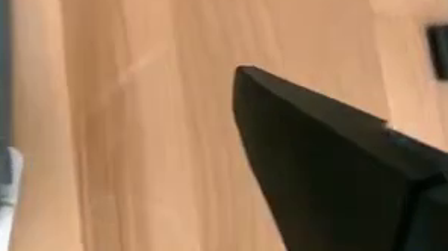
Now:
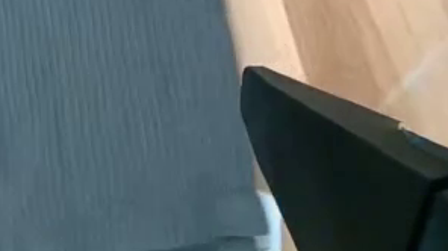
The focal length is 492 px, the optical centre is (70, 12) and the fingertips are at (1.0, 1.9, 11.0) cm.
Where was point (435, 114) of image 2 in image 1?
[150, 93]
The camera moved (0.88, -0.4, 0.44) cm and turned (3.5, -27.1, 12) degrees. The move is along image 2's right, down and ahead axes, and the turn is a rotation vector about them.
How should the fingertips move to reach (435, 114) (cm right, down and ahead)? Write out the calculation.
Match in image 1: (150, 93)
Lens distortion: small, but the shift is too small to rely on once the turn is undone
Estimated depth: about 15.2 cm
Right of the camera = (x - centre x) * depth / focal length = (435 - 70) * 15.2 / 492 = 11.3 cm
Down from the camera = (y - centre y) * depth / focal length = (114 - 12) * 15.2 / 492 = 3.2 cm
From the fingertips = (right, down, depth) - fingertips = (11.3, 3.2, 15.2) - (1.0, 1.9, 11.0) = (10.3, 1.3, 4.2) cm
Between the fingers? no
